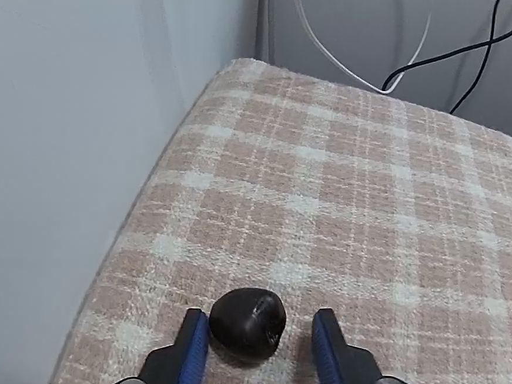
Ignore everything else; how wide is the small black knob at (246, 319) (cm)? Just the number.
2.4
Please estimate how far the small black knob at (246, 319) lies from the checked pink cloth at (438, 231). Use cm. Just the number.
10.9
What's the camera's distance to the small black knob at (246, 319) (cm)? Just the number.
11.0
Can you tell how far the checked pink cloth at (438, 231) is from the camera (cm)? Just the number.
16.2
